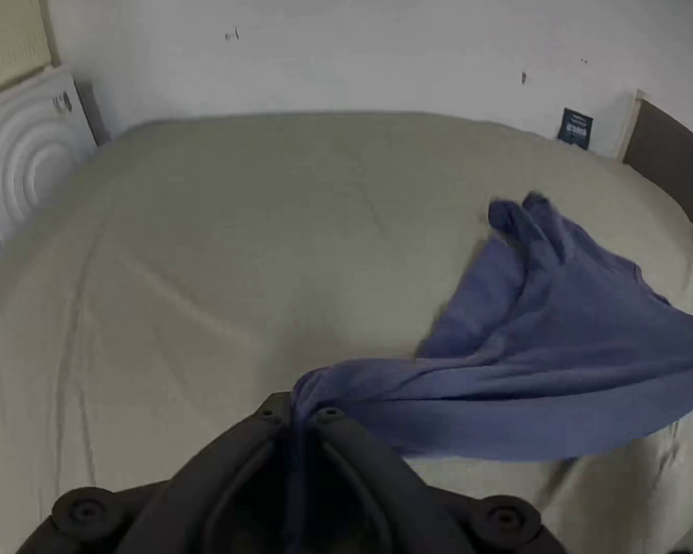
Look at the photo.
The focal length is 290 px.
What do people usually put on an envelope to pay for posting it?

A postage stamp

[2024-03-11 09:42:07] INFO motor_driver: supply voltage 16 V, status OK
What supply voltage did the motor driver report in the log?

The motor driver reported a supply voltage of 16 V.

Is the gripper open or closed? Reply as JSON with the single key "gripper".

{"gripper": "closed"}

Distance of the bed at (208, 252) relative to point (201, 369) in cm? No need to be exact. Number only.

16

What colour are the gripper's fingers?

Black

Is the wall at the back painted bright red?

No, it's whitish grey.

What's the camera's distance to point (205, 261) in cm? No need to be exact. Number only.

32

